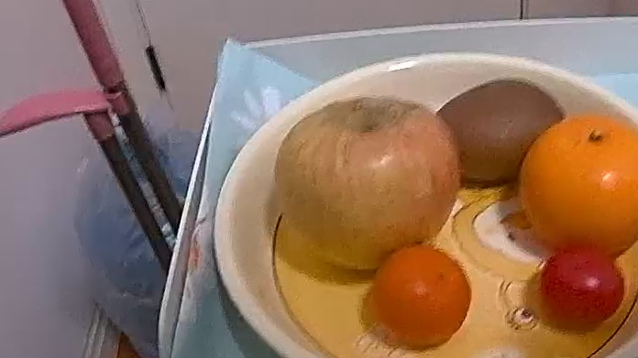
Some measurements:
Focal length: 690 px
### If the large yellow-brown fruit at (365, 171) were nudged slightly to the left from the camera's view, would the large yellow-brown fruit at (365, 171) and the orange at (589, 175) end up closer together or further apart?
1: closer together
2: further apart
2

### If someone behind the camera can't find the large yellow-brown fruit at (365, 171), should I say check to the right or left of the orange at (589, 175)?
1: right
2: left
2

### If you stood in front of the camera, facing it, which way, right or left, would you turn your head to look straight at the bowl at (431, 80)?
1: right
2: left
2

